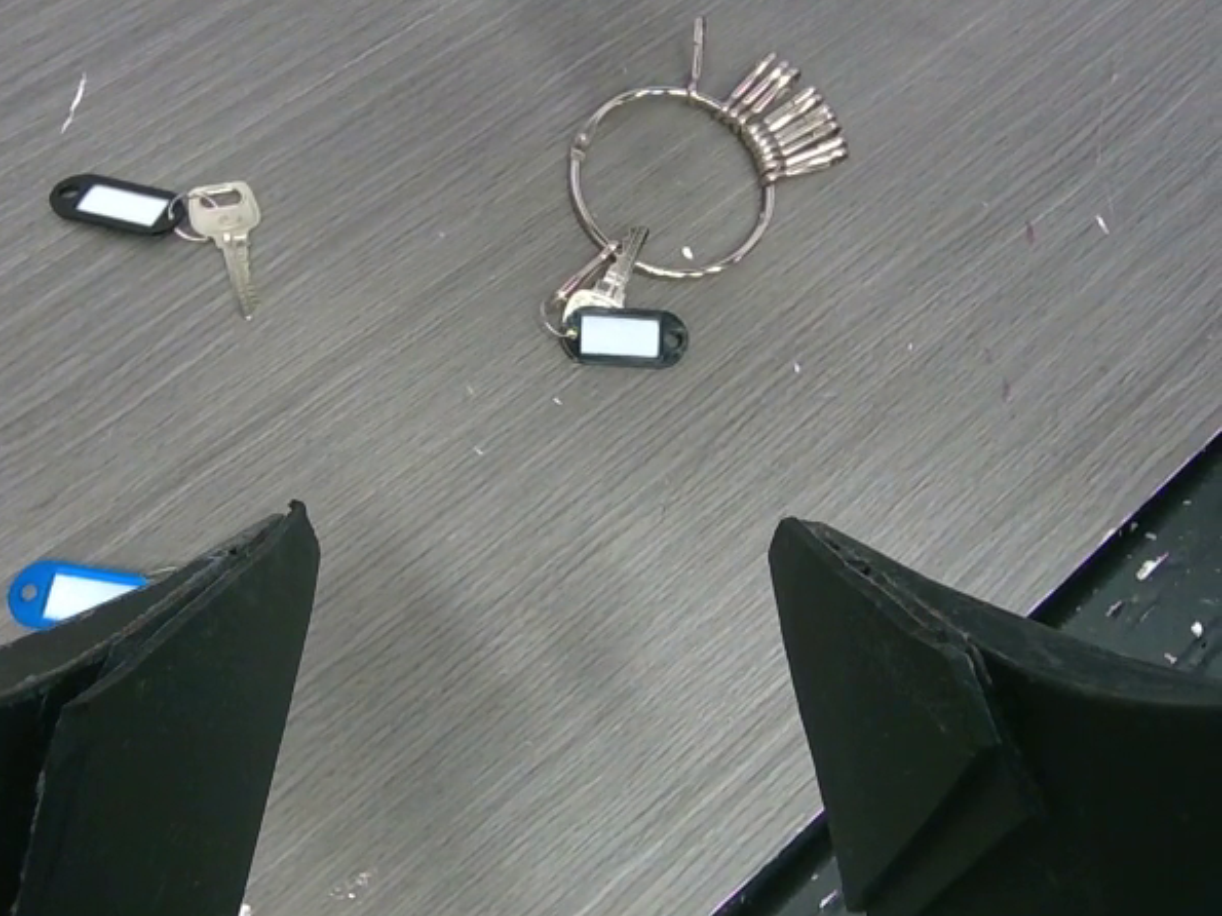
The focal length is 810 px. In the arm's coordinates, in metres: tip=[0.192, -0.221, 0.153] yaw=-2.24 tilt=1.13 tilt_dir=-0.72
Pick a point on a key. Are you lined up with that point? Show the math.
Key: at (224, 210)
Spot straight below the gripper: (508, 593)
Error right in the picture ≈ -0.108 m
Error up in the picture ≈ 0.138 m
Picture right, in the arm's axes = (cos(yaw), sin(yaw)) = (cos(-2.24), sin(-2.24)) = (-0.620, -0.784)
Picture up, in the arm's axes = (-sin(yaw), cos(yaw)) = (0.784, -0.620)
Move = error right · picture right + error up · picture up = -0.108 · (-0.620, -0.784) + 0.138 · (0.784, -0.620) = (0.175, -0.001) m
Target = tip + move = (0.192, -0.221) + (0.175, -0.001) = (0.367, -0.222) m
Length of the move = √(0.175² + (-0.001)²) = 0.175 m
Lined up (within 0.02 m)? 0.175 ≥ 0.02, so no
